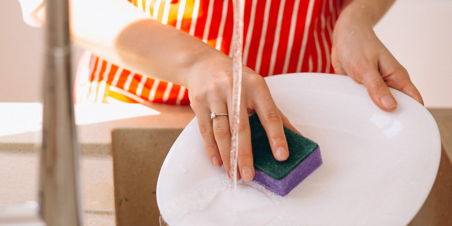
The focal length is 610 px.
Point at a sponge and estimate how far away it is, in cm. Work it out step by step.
Pixel: (286, 168)
Edge pixels: (251, 141), (308, 174)
Span in pixels = √((308 − 251)² + (174 − 141)²) = 66 px
Real span ≈ 7.3 cm
Depth = focal length × real span / span in pixels = 610 × 7.3 / 66 = 67.5 cm
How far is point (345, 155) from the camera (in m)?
0.707
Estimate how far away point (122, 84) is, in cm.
94.0
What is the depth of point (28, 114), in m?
0.874
